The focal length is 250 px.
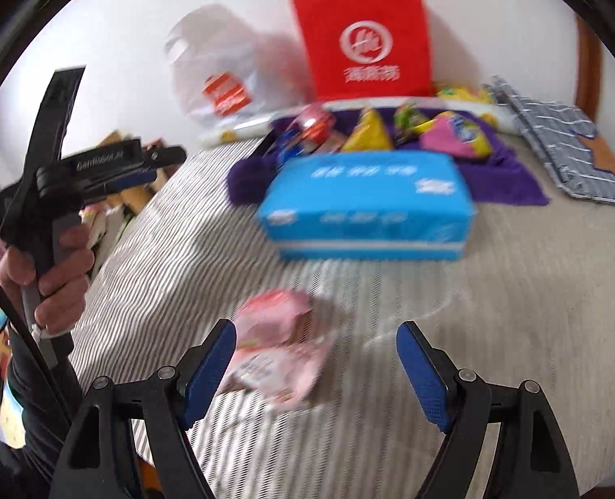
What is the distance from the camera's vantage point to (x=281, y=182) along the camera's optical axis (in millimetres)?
201

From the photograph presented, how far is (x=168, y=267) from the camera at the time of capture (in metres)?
0.26

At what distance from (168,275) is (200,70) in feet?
1.29

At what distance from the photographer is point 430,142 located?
8.83 inches

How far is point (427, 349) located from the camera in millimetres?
82

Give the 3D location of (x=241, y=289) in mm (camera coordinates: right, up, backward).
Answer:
(-58, -35, -210)

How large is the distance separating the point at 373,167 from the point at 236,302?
15.8 centimetres

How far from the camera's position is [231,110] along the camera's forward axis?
17.35 inches

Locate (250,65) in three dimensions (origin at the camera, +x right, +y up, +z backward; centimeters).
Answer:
(-10.7, 34.2, -36.0)

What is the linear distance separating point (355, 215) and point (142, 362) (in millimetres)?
230

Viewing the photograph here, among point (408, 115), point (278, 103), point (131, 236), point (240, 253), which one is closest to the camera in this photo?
point (240, 253)

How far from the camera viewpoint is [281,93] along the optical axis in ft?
1.38

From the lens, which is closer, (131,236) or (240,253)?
(240,253)

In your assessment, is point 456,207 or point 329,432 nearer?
point 329,432

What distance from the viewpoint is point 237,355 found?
0.14m

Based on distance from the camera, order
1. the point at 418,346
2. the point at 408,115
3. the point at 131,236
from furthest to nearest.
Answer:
the point at 131,236, the point at 408,115, the point at 418,346

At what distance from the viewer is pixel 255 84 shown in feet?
1.28

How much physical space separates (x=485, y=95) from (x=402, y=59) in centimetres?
21.0

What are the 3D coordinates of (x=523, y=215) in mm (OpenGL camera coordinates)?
(230, 40, -190)

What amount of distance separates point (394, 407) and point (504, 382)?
0.257 feet

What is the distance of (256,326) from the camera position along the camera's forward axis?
0.15 m

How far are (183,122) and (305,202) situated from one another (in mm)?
702

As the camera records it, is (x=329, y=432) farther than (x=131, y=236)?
No
